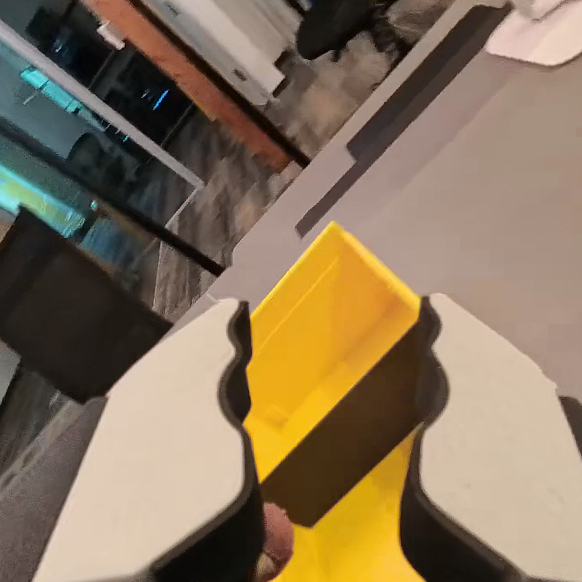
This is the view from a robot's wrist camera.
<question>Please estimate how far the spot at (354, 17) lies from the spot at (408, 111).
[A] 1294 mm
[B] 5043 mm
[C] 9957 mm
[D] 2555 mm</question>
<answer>[A] 1294 mm</answer>
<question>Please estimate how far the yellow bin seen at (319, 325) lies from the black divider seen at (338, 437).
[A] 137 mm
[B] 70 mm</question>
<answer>[A] 137 mm</answer>
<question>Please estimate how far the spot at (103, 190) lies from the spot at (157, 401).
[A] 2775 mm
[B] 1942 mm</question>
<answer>[B] 1942 mm</answer>
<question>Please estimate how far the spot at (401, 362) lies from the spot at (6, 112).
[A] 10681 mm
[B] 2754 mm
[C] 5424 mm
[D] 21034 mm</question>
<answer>[C] 5424 mm</answer>
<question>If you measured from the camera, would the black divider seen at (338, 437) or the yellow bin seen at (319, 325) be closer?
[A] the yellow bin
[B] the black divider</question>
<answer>[B] the black divider</answer>
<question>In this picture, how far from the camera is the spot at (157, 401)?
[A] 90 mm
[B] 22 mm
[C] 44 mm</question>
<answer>[A] 90 mm</answer>
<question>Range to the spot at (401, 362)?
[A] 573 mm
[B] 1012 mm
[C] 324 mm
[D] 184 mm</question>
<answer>[C] 324 mm</answer>
